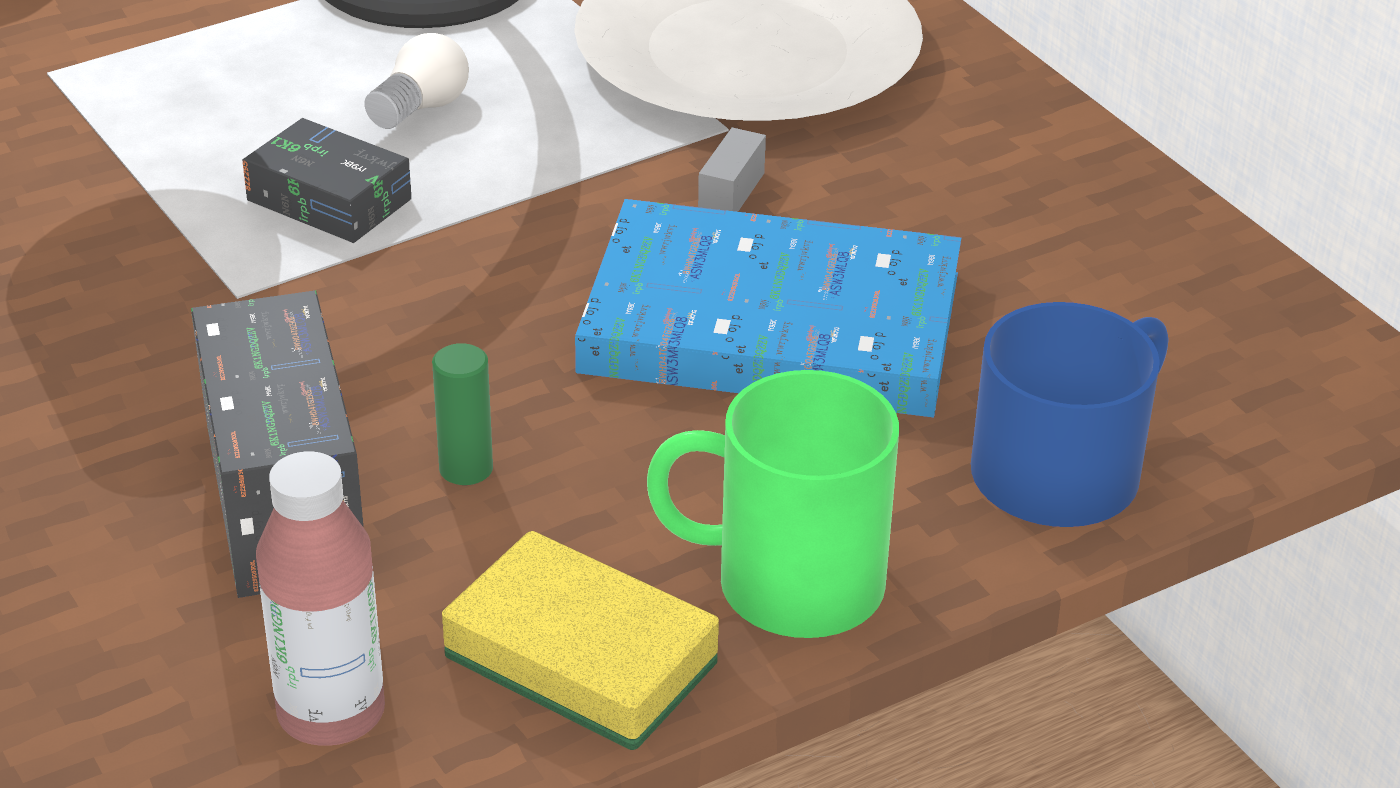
camera-to-sponge at (581, 639) distance:
1111 mm
camera-to-surface at (578, 358) distance:
1305 mm
camera-to-surface at (332, 439) distance:
1142 mm
camera-to-box at (268, 409) distance:
1158 mm
camera-to-book at (768, 302) distance:
1323 mm
